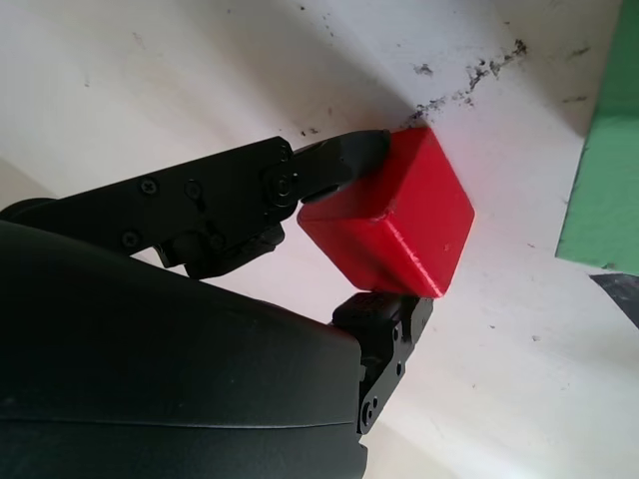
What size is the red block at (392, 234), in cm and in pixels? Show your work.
Physical size ≈ 5.9 cm
Edges: (344, 274), (457, 181)
Apparent size = √((457 − 344)² + (274 − 181)²) = 146 px
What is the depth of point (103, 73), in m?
0.233
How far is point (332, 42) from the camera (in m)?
0.140
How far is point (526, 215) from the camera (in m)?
0.162
